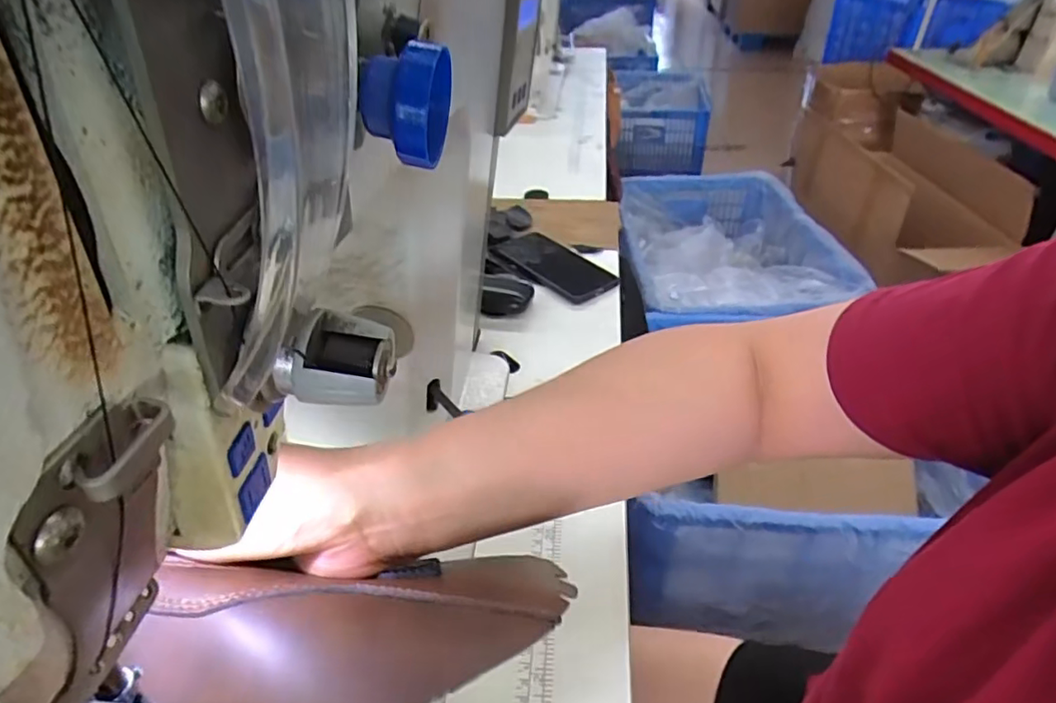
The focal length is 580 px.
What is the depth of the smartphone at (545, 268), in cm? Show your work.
Opposite edges: (501, 241), (602, 294)
Real size parallel to the image plane: about 15.6 cm
Size in pixels = sqrt((602 - 501)^2 + (294 - 241)^2) = 114 px
Distance = focal length * real size / size in pixels = 580 * 15.6 / 114 = 79.4 cm
